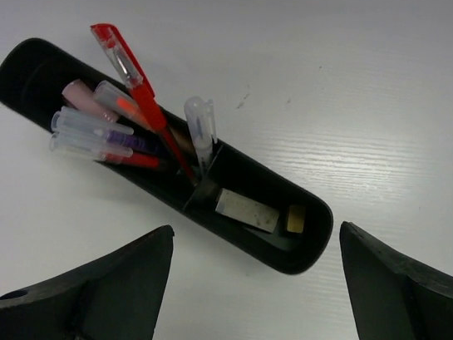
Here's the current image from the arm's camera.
<question>Tell me the gap between the fingertips and the black tray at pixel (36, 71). Roughly is fine.</question>
<answer>My estimate: 0.20 meters.</answer>
<question>How far left or right should I steer the arm to line up with the red pen at pixel (120, 56)? Roughly is fine.</question>
<answer>It's 0.07 meters left.</answer>
<question>Along the approach axis only, how far from the fingertips to the red pen at pixel (120, 56)? Roughly is fine.</question>
<answer>About 0.09 meters along the axis.</answer>
